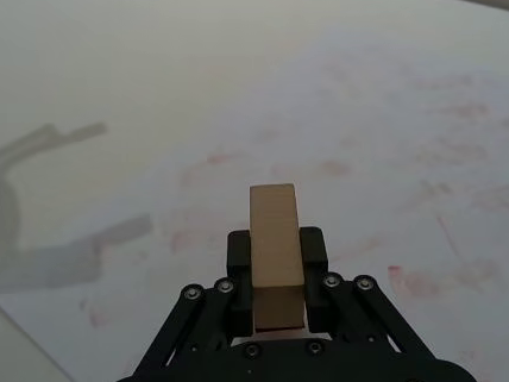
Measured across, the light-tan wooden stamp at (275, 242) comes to 17 millimetres.
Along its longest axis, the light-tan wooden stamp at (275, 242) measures 53 millimetres.
